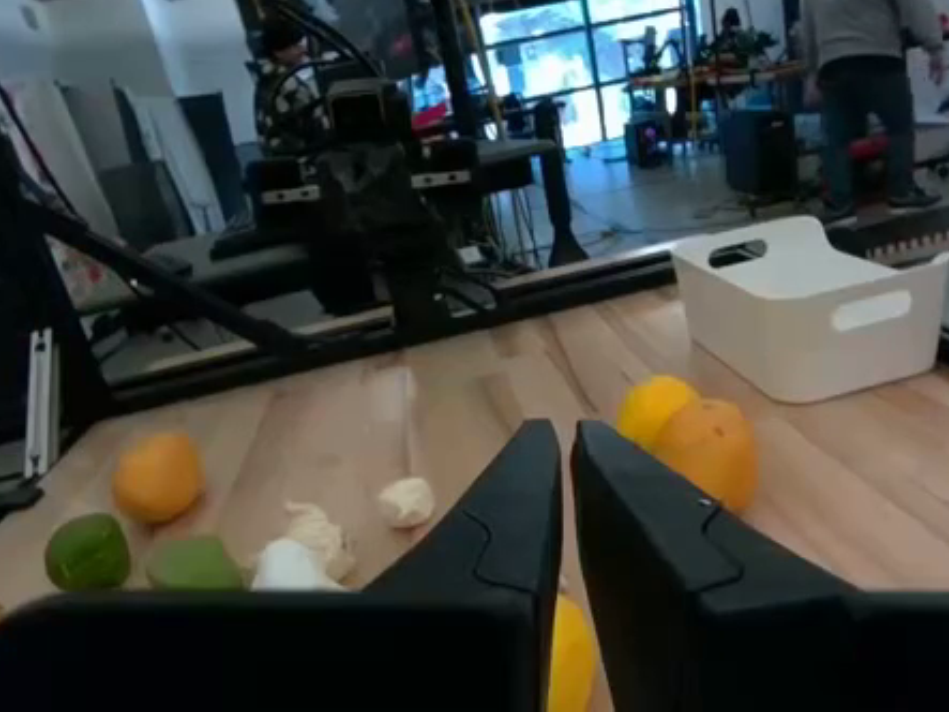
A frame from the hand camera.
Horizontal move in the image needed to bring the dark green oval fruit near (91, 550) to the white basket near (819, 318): right.
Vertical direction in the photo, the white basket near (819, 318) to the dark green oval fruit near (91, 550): down.
